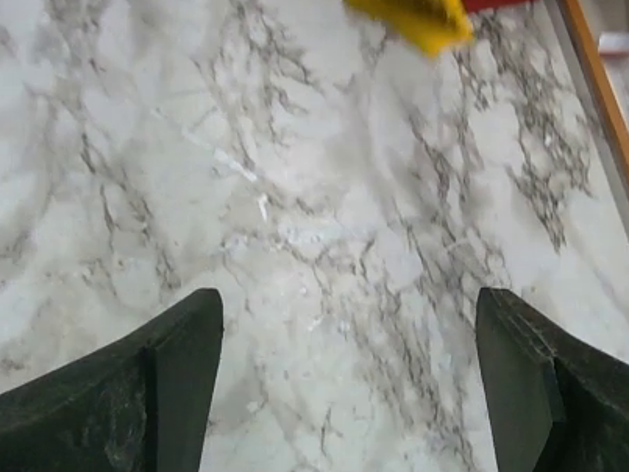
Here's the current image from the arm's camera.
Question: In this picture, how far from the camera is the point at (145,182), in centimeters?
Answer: about 41.5 cm

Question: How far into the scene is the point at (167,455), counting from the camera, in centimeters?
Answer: about 11.0 cm

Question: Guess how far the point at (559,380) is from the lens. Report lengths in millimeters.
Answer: about 87 mm

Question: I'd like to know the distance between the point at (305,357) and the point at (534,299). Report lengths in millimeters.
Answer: about 161 mm

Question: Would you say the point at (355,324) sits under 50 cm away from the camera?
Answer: yes

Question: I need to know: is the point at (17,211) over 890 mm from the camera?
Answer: no

